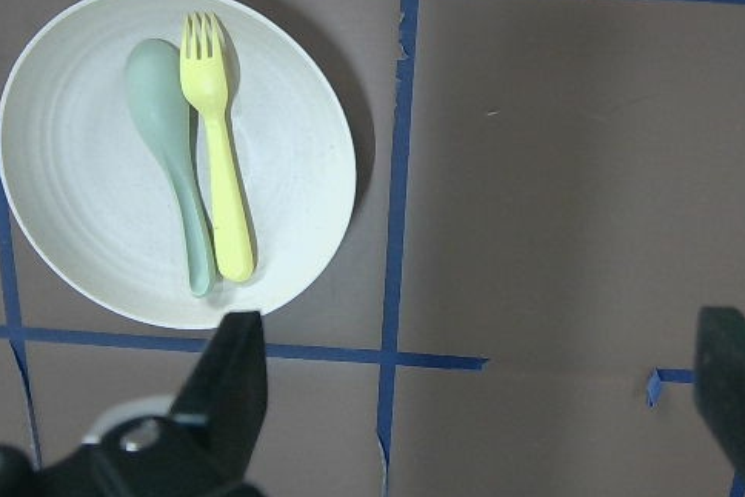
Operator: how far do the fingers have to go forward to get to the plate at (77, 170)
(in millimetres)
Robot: 252 mm.
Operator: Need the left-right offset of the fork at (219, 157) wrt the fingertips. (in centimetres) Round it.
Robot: 13 cm left.
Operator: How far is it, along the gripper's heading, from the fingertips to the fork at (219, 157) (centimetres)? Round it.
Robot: 25 cm.
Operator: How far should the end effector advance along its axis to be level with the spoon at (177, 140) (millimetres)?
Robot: 243 mm.
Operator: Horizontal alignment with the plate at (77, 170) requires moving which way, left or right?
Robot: Left.
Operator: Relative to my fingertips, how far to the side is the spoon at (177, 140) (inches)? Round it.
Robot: 6 in left.
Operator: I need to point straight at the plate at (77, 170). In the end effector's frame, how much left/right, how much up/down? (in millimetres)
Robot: 219 mm left, then 24 mm down.
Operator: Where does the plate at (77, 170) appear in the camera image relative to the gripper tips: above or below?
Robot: Above.
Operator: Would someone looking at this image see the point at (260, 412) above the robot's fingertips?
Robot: No.
